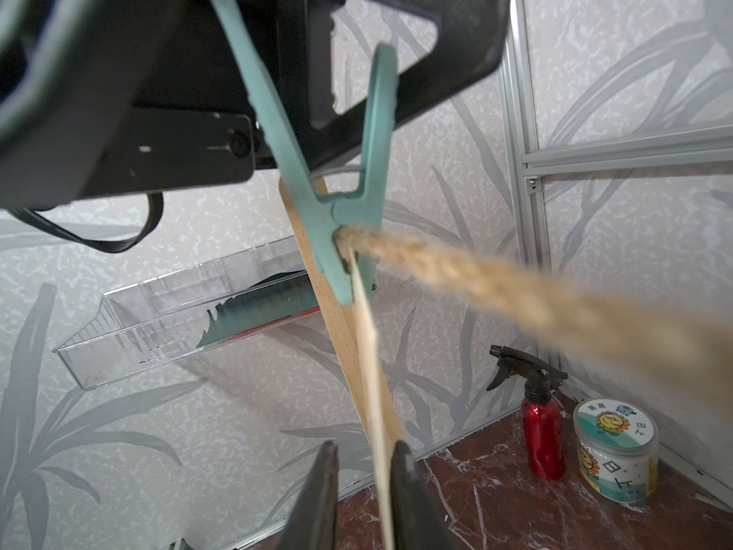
The distance between the lens and the surface at <408, 316> is 0.538 meters.
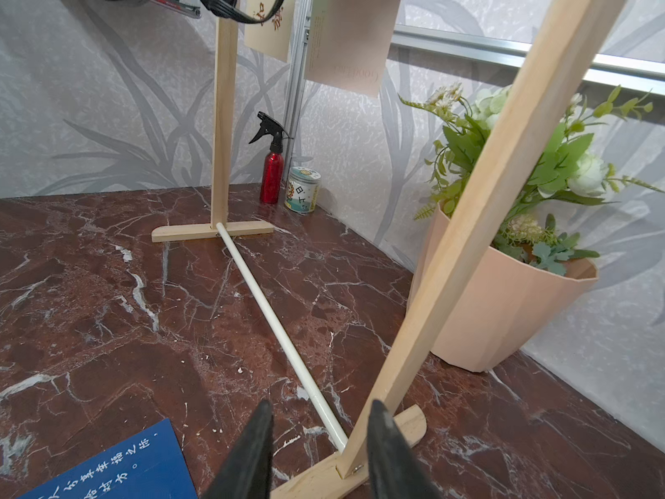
The distance between the lens and the surface at <101, 128> is 0.545 meters.
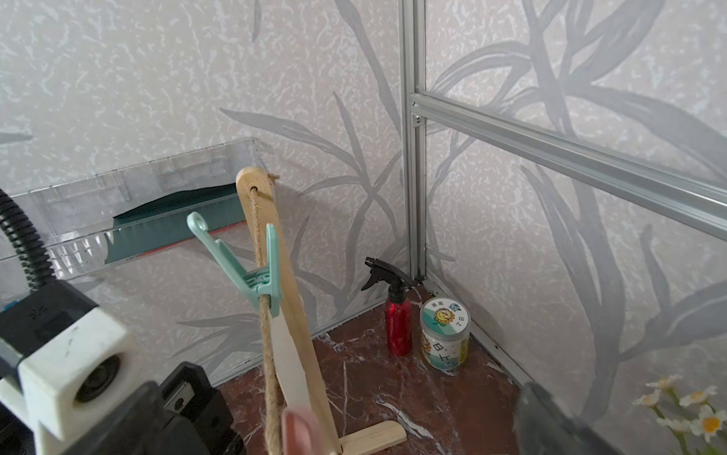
The distance between the lens and the surface at <1, 445> is 0.175 meters.
